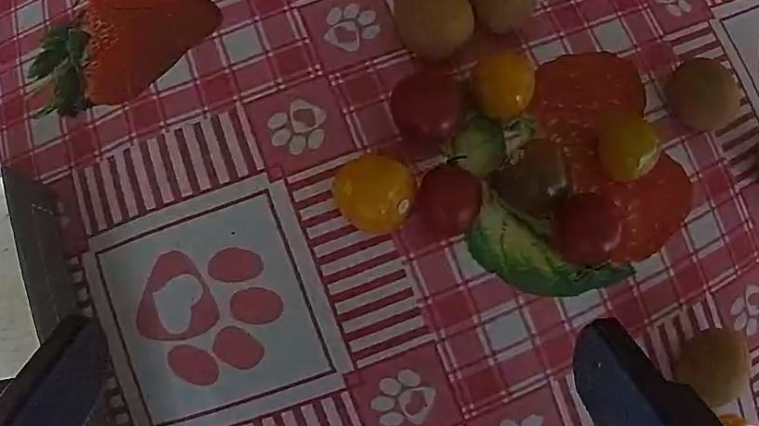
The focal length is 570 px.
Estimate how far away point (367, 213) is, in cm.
16.3
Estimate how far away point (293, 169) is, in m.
0.18
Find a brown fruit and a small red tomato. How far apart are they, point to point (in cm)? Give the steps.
Brown fruit: pixel (434, 16), depth ≈ 17.6 cm
Small red tomato: pixel (450, 199), depth ≈ 16.8 cm
Gap in the image plane ≈ 5.7 cm
Depth gap = 17.6 - 16.8 = 0.8 cm
Distance = sqrt(gap in the image plane^2 + depth gap^2) = sqrt(5.7^2 + 0.8^2) = 5.8 cm
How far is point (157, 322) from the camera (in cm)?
17.3
